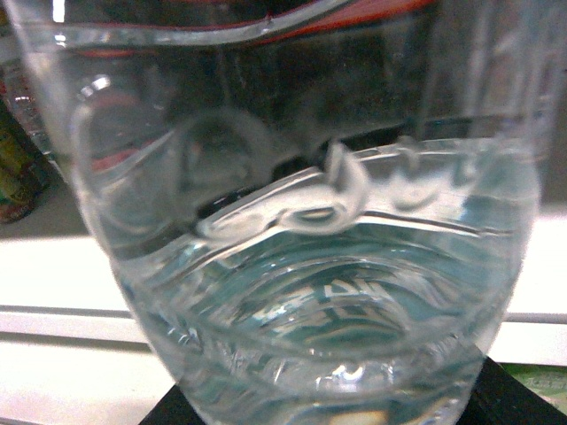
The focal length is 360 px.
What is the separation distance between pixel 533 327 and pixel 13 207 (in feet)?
2.08

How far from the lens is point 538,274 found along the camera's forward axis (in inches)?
9.76

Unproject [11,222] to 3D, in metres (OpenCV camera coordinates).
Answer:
(-0.413, 0.004, 0.521)

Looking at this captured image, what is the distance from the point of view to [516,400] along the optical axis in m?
0.07

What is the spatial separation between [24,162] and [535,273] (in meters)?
0.67

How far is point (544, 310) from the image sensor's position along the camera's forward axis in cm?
22.8

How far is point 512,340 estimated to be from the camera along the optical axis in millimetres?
231

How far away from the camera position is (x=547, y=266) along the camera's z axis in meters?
0.25

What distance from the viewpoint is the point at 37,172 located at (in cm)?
56.6

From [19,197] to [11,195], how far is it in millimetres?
12

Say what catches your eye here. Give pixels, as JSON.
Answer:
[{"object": "water bottle", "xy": [300, 265]}]

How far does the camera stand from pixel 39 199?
1.872 ft

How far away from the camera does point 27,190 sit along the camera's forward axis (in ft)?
1.75

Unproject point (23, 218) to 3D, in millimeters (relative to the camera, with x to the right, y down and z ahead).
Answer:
(-407, -3, 535)
